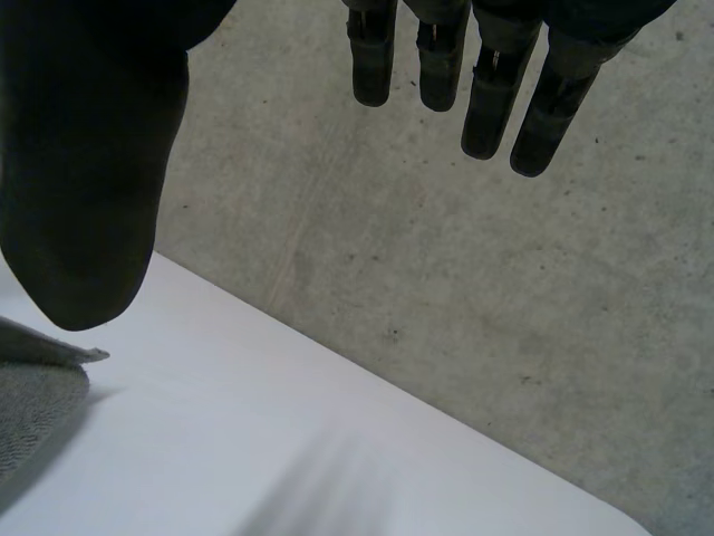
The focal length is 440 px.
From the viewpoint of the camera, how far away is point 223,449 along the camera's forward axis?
0.399 meters

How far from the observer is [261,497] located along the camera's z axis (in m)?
0.369

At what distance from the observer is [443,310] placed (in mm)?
662

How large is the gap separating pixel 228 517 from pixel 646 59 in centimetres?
69.7

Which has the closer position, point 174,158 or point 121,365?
point 121,365

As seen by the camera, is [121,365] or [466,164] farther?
[466,164]

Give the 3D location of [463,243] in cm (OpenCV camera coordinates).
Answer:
(16.2, -3.0, 64.5)

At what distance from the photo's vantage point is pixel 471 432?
652 millimetres

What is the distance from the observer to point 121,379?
0.426 m

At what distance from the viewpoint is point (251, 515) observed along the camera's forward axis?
13.67 inches

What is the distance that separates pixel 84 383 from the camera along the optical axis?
1.125ft

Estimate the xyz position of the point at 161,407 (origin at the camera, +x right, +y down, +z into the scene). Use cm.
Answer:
(-18.2, 13.5, 41.4)

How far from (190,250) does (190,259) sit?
16 mm

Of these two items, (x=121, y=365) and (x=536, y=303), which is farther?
(x=536, y=303)

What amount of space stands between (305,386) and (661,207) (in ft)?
1.708

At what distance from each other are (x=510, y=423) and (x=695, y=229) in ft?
1.186

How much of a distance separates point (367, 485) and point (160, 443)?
205 mm

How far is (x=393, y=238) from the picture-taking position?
672 mm

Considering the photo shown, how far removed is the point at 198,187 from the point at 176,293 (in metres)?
0.200

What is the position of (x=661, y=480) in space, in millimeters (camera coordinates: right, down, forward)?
(425, 299, 601)

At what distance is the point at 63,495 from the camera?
29.3 centimetres
